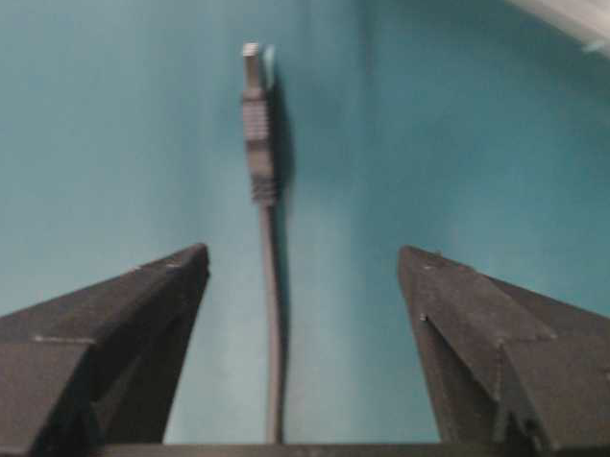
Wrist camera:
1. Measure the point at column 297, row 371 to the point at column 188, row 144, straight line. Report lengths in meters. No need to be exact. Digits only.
0.09
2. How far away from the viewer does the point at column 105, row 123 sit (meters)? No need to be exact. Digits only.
0.20
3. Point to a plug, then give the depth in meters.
column 255, row 105, 0.18 m
